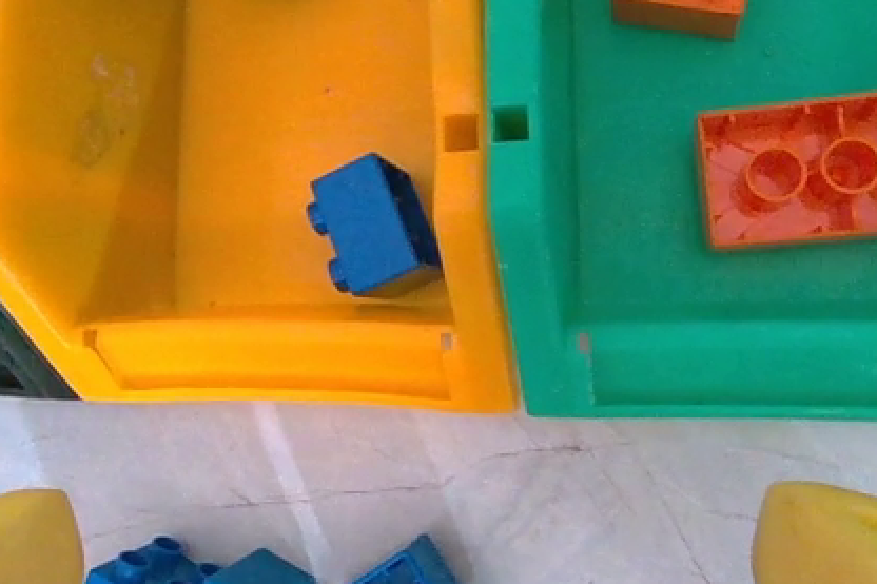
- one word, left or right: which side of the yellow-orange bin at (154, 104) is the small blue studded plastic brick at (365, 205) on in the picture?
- Right
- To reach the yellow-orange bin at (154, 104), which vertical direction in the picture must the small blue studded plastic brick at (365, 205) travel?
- Up
